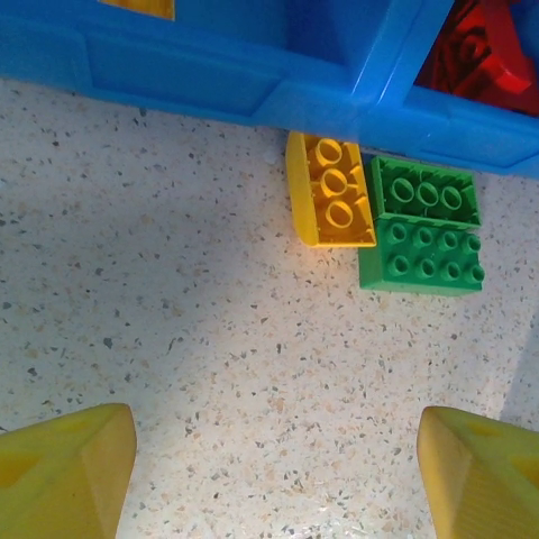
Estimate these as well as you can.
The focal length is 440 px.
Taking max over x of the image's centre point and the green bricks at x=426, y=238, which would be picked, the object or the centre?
the object
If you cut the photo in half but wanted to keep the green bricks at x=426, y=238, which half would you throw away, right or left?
left
